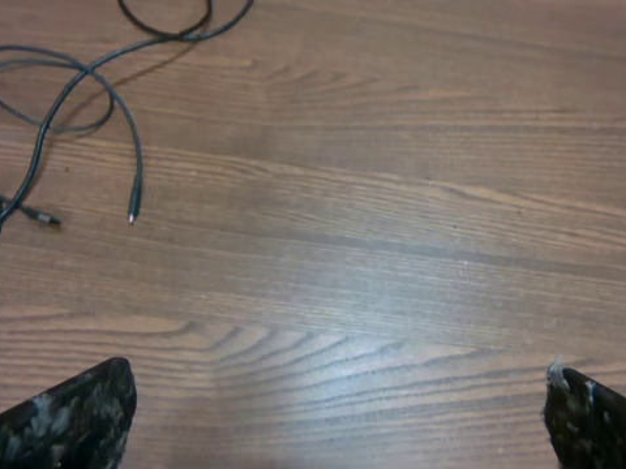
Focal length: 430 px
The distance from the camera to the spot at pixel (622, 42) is 51.3 cm.
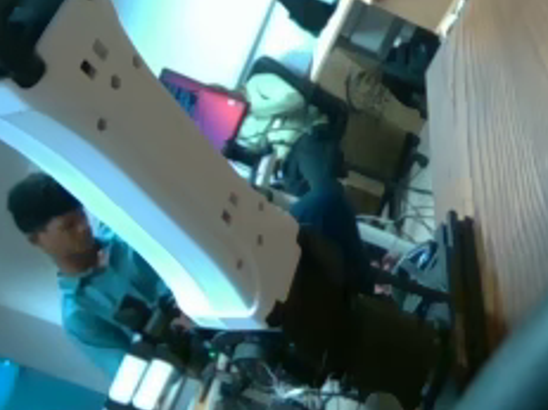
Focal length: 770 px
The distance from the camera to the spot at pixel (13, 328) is 465.2 cm.
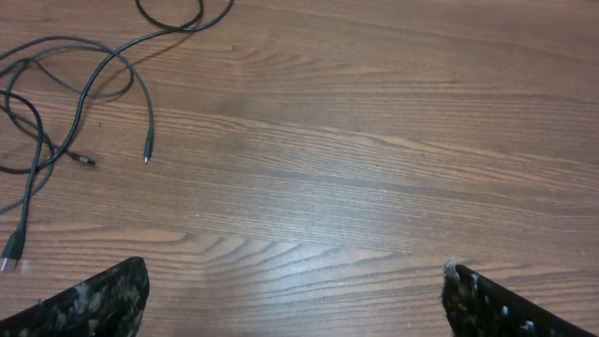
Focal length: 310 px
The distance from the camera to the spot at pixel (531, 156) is 45.9 cm.
